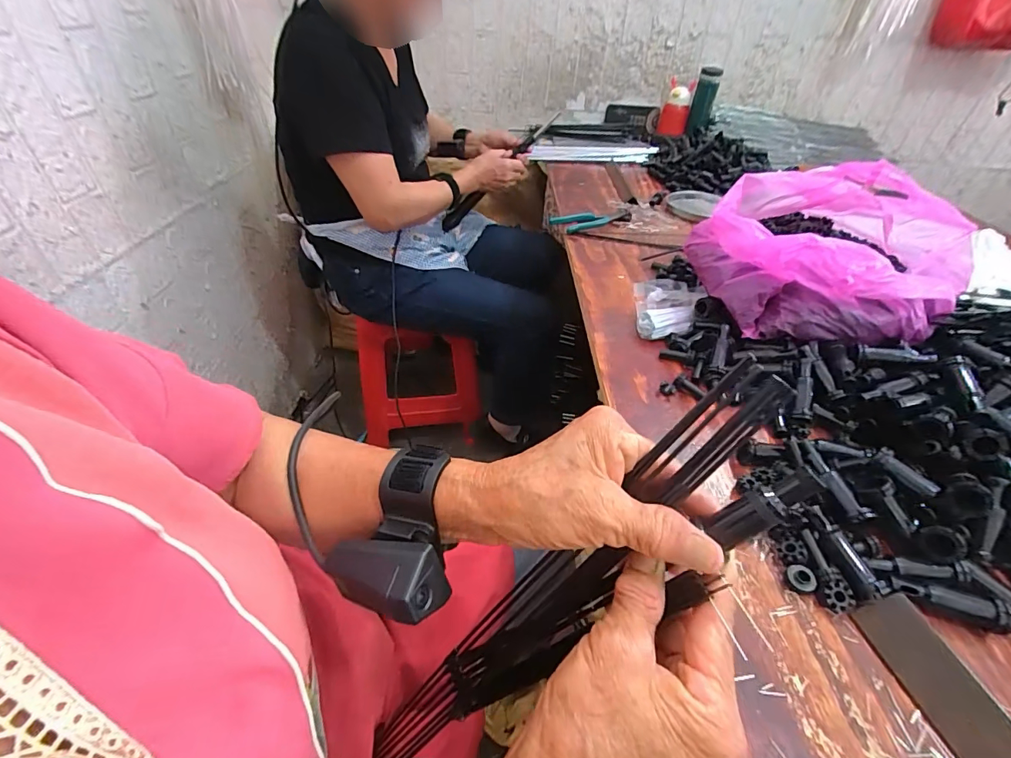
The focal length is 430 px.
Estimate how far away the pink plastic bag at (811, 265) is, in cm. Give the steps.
Opposite edges: (684, 245), (973, 256)
Real span parallel to the image plane ≈ 33.3 cm
Span in pixels = sqrt((973 - 684)^2 + (256 - 245)^2) = 289 px
Distance from the camera = focal length * real span / span in pixels = 430 * 33.3 / 289 = 49.5 cm
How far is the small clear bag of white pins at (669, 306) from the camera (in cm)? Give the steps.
Opposite edges: (633, 295), (706, 295)
Real span parallel to the image plane ≈ 9.2 cm
Span in pixels = 706 - 633 = 73 px
Distance from the camera = focal length * real span / span in pixels = 430 * 9.2 / 73 = 54.2 cm
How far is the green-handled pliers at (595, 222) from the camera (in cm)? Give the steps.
Opposite edges: (550, 225), (630, 214)
Real span parallel to the image plane ≈ 15.0 cm
Span in pixels = sqrt((630 - 550)^2 + (225 - 214)^2) = 81 px
Distance from the camera = focal length * real span / span in pixels = 430 * 15.0 / 81 = 79.6 cm
